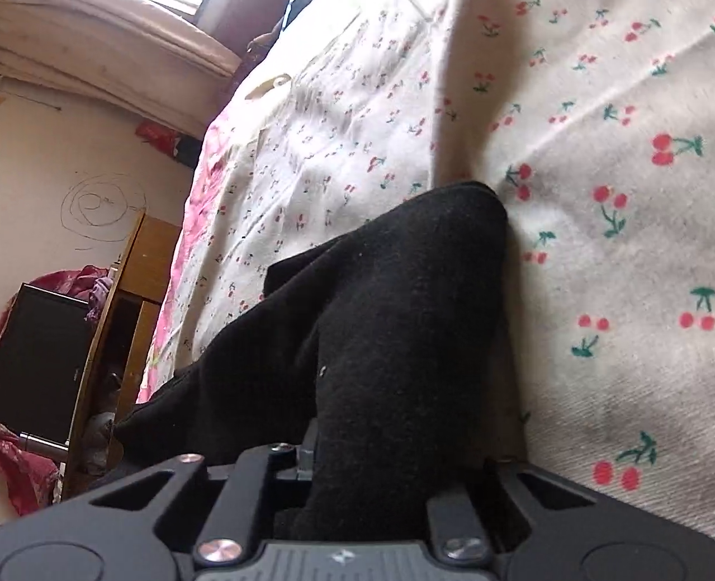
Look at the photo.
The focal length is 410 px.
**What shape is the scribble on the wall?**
It is a rough spiral of loops.

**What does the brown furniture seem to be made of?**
Wood

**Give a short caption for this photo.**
Gripper holding black cloth over a bed

**Does the gap between the lens and the spot @ (x=124, y=312) exceed 60 cm? (Y/N)**
Y

